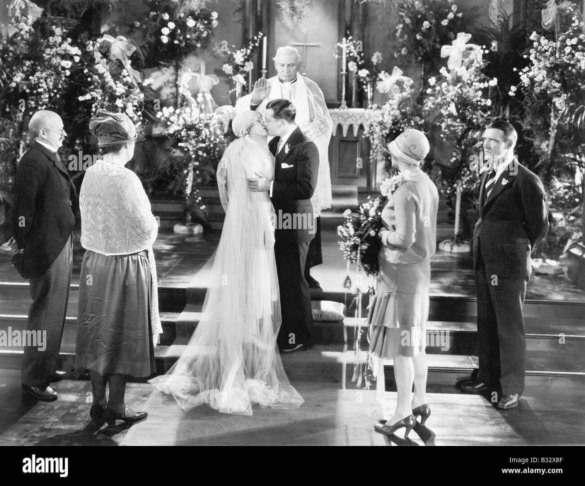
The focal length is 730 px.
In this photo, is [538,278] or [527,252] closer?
[527,252]

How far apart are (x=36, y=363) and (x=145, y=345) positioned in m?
0.94

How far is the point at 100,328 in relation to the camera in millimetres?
4199

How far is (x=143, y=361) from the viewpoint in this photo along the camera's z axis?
4195 millimetres

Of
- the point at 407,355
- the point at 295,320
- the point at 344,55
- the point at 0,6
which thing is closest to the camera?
the point at 407,355

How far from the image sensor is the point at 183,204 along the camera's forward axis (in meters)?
7.37

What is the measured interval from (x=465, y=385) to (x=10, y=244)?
314 centimetres

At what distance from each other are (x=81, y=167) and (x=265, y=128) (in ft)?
8.06

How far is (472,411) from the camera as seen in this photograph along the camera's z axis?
453 centimetres

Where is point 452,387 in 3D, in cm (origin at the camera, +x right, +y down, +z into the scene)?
(106, 96, 484)

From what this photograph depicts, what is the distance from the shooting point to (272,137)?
5023 millimetres

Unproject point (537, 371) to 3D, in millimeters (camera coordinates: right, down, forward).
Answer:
(1643, 860, 4895)

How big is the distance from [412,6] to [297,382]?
14.0 ft

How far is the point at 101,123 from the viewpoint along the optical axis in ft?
13.4

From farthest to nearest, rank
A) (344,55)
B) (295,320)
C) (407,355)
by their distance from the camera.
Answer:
(344,55)
(295,320)
(407,355)

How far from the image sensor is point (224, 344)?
467cm

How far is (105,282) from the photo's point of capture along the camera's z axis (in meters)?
4.15

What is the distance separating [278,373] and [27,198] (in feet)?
6.38

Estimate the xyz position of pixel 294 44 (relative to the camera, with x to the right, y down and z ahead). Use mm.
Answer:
(23, -1873, 6887)

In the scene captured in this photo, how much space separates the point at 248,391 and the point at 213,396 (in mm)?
221

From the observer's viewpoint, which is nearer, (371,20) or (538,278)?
(538,278)

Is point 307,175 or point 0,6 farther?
point 0,6

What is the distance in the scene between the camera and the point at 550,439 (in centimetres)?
423
